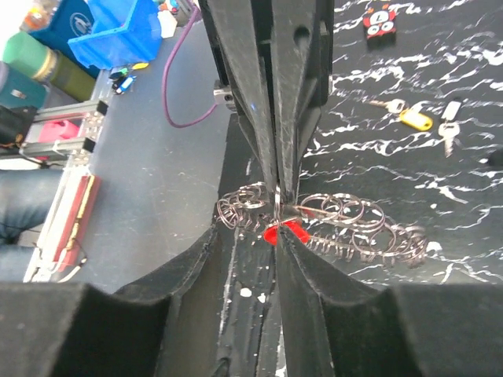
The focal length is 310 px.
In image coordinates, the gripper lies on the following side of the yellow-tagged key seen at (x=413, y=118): left.
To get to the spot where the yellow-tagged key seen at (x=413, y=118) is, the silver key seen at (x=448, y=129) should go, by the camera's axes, 0.040 m to the left, 0.023 m up and 0.023 m forward.
